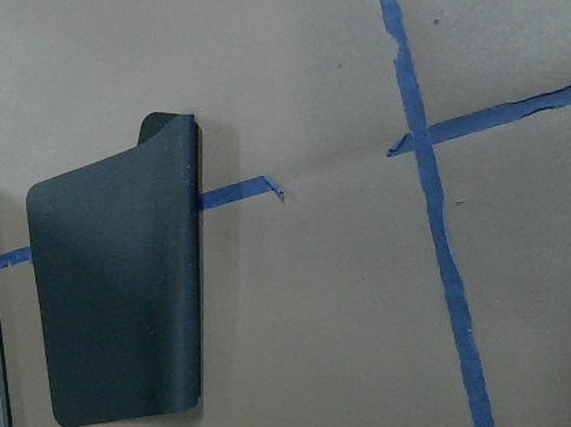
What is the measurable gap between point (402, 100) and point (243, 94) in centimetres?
9.5

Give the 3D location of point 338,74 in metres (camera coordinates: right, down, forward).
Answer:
(0.029, -0.077, 0.351)

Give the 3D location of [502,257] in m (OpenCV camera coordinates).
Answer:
(0.105, 0.021, 0.308)

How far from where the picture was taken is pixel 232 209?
0.370 meters

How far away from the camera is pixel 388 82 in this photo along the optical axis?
0.339m

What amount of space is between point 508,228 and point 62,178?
28.5cm

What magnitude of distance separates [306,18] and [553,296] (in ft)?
0.653

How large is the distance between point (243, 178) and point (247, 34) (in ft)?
0.282

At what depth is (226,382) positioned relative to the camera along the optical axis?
1.183 feet

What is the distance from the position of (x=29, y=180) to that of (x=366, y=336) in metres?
0.261

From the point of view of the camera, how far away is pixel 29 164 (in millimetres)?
438

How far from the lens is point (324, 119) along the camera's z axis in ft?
1.154

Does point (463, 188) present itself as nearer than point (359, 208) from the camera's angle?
Yes

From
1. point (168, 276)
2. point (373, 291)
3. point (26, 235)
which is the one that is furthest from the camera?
point (26, 235)

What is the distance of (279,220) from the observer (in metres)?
0.357

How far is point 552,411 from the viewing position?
0.293m

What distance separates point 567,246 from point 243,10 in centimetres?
22.4

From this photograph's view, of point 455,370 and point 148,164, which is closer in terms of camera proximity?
point 455,370

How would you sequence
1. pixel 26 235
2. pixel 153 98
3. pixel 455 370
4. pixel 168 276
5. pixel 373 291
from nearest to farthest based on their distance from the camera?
pixel 455 370, pixel 373 291, pixel 168 276, pixel 153 98, pixel 26 235

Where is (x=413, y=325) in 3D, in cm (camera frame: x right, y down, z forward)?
(6.5, 5.7, 32.2)

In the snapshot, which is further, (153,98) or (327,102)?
(153,98)

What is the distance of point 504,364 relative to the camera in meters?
0.303

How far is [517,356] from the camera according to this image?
301 mm
